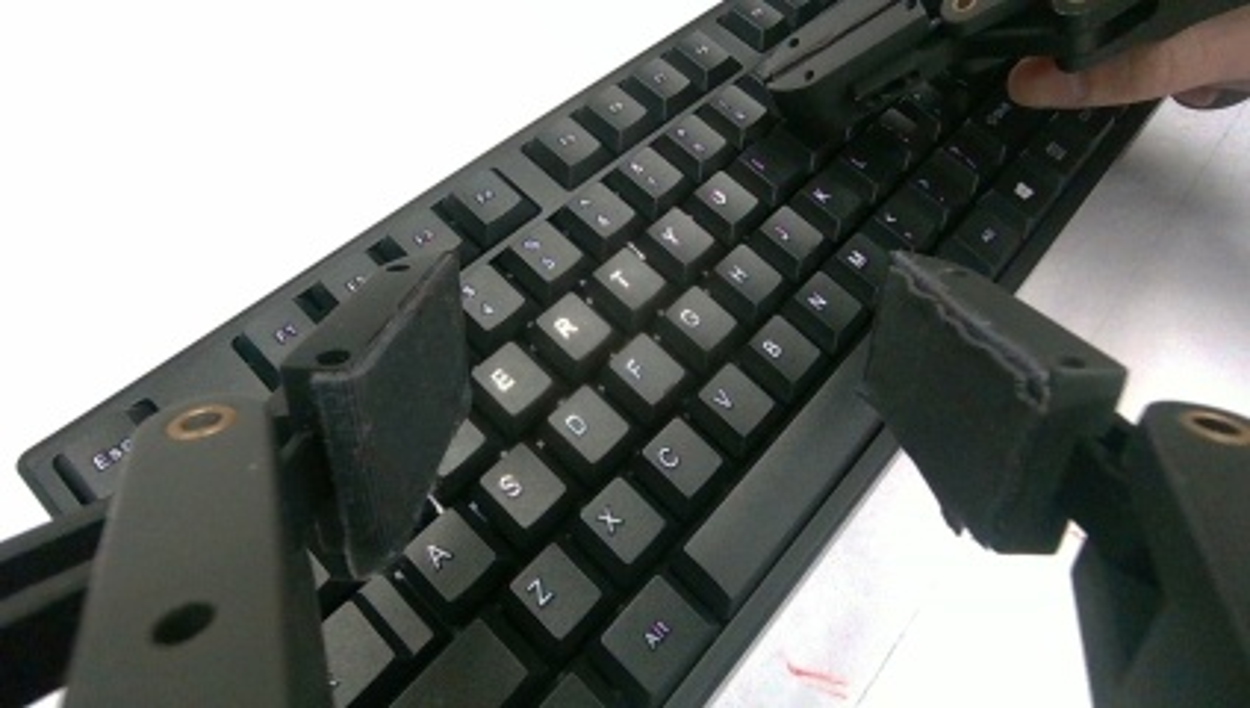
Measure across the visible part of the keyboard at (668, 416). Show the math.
Physical size ~ 12.9 cm
Edges: (493, 149), (784, 593)
Size in the image = sqrt((784 - 493)**2 + (593 - 149)**2) = 531 px
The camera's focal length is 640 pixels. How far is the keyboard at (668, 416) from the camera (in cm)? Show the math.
Depth = focal length * physical size / size in the image = 640 * 12.9 / 531 = 15.5 cm
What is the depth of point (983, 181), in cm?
19.0
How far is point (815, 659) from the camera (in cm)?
14.0
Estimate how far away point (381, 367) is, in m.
0.079
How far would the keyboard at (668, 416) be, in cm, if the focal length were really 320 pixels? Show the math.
Depth = focal length * physical size / size in the image = 320 * 12.9 / 531 = 7.8 cm
